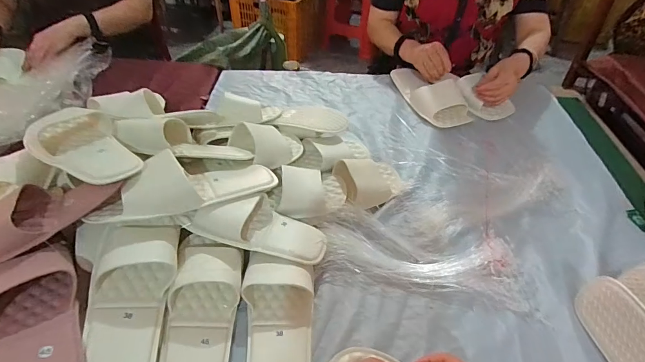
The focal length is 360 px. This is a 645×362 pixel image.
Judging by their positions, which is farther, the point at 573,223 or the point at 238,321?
the point at 573,223

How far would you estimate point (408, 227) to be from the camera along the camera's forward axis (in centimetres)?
62.5

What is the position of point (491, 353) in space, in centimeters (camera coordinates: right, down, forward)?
(22.7, 23.3, 49.2)

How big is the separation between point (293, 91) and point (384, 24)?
35.2cm

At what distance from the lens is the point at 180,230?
0.54 m

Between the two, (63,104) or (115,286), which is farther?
(63,104)

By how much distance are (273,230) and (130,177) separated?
0.21m

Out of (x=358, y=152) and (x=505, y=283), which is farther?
(x=358, y=152)

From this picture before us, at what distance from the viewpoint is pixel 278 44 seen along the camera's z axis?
4.527 feet

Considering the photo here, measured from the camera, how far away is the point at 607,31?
1350 mm

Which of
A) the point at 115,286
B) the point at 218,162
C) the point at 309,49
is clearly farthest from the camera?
the point at 309,49

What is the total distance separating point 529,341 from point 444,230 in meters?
0.20

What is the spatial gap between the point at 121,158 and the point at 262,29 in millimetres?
894

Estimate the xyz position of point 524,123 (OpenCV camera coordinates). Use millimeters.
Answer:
(476, -136, 861)

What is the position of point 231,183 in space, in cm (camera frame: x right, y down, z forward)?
(-14.1, 0.3, 56.5)

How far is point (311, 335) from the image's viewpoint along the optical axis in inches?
19.59

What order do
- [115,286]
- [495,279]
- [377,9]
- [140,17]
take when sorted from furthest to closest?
[140,17], [377,9], [495,279], [115,286]

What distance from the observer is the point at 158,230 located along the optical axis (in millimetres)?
518

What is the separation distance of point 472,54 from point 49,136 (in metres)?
1.02

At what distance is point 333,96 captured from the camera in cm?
92.4

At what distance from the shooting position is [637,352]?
448mm

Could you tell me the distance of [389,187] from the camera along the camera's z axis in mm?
687

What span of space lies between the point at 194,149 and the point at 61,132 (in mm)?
202
